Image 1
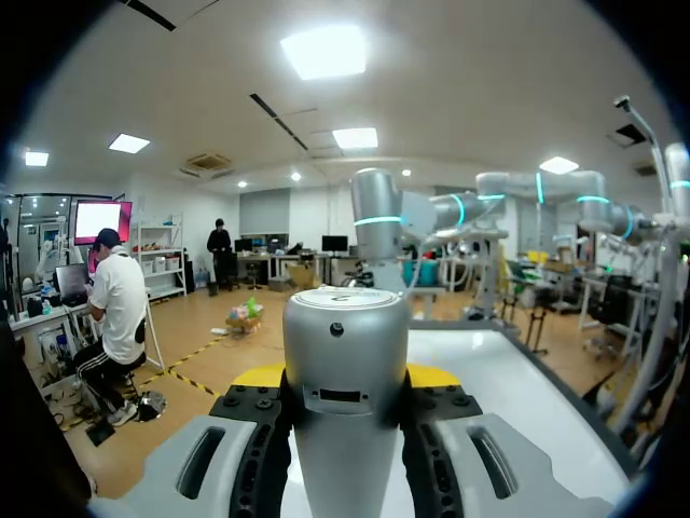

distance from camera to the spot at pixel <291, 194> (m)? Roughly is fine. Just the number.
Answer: 5.2
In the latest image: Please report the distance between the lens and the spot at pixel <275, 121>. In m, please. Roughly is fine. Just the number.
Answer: 2.4
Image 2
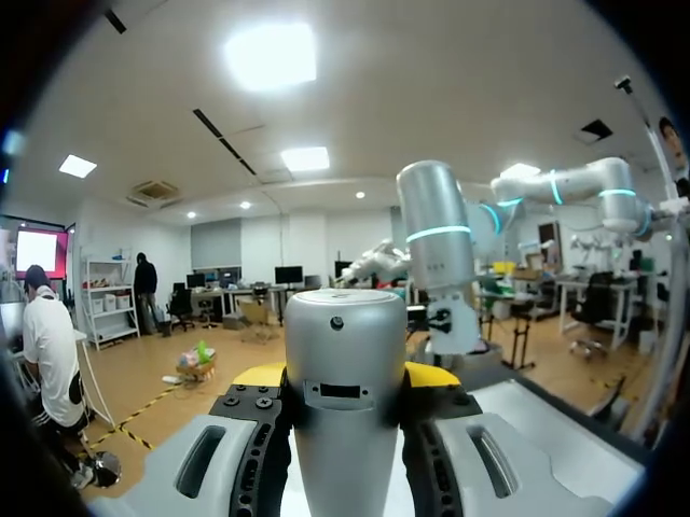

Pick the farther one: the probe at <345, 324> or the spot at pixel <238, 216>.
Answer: spot at pixel <238, 216>
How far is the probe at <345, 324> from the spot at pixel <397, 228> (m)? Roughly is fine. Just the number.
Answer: 4.9
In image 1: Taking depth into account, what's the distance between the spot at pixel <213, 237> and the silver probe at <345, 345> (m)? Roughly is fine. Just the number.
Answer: 5.2
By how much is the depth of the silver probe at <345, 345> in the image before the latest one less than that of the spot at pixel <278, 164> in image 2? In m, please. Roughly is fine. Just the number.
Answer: 2.9
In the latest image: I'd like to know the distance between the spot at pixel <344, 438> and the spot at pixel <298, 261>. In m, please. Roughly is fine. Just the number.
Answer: 4.8
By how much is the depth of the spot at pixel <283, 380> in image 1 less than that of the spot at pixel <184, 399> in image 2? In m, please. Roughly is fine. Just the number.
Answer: 1.3
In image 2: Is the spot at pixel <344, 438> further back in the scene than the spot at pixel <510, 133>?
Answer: Nope
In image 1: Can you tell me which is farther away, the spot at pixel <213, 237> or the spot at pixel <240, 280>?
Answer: spot at pixel <240, 280>
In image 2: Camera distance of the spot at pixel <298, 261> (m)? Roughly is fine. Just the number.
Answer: 4.7
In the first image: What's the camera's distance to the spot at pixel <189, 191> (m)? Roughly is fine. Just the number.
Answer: 4.0
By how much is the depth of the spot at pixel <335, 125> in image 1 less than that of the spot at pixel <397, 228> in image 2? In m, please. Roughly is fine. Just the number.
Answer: 2.2
